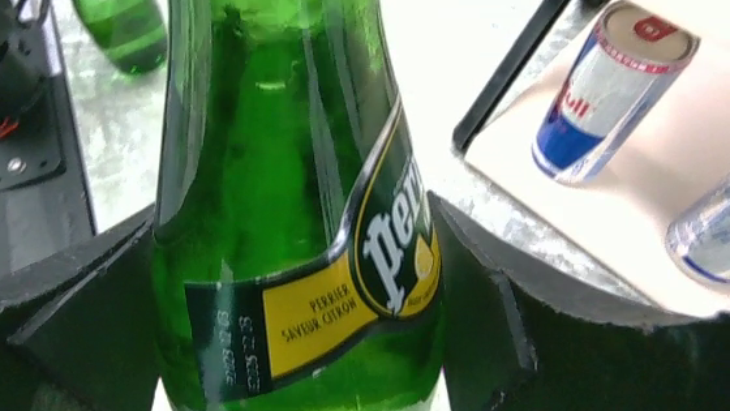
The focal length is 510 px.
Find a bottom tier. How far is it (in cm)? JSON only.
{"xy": [673, 159], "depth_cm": 38.3}
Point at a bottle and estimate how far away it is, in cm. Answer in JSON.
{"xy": [114, 3], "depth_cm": 42.2}
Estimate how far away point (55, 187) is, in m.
0.435
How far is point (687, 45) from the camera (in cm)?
27.4
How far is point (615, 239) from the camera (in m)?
0.355
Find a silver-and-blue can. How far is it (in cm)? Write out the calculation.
Location: (632, 55)
Endpoints: (568, 75), (642, 118)
Span in the image = √((642 − 568)² + (118 − 75)²) = 86 px
Actual span ≈ 4.9 cm
Depth = focal length × actual span / span in the image = 510 × 4.9 / 86 = 29.1 cm
